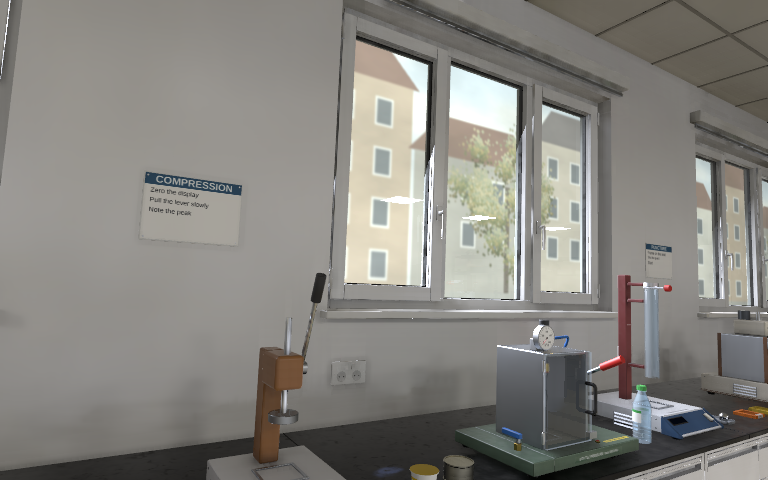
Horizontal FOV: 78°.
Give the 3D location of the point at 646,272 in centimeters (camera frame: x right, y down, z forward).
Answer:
(162.5, 20.1, 292.3)

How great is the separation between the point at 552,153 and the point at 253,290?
174.39 inches

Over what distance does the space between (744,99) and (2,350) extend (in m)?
4.646

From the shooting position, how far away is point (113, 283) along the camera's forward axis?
141.9cm

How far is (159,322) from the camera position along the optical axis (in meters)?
1.478

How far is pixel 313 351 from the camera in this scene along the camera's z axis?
5.715ft

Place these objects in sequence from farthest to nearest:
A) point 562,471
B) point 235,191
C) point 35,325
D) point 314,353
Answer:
1. point 314,353
2. point 235,191
3. point 562,471
4. point 35,325

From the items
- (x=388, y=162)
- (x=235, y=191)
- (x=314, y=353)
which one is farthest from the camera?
(x=388, y=162)

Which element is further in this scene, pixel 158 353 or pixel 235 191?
pixel 235 191

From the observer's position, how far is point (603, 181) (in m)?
2.838

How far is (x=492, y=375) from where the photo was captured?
2202 millimetres

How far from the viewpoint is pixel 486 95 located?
475.2cm

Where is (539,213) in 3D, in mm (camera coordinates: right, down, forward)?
(835, -142, 2535)

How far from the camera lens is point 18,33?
1402mm

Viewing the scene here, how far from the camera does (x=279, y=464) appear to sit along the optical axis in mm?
1168

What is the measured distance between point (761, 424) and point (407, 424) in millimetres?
1548

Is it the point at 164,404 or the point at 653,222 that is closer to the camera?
the point at 164,404

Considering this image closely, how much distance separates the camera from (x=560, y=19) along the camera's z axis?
263.0 cm

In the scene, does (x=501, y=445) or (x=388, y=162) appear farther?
(x=388, y=162)

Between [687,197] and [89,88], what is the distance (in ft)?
11.472

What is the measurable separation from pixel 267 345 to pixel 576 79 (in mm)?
2218

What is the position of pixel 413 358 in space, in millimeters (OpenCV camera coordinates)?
(123, 495, 1974)

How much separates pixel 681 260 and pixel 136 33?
3329 mm
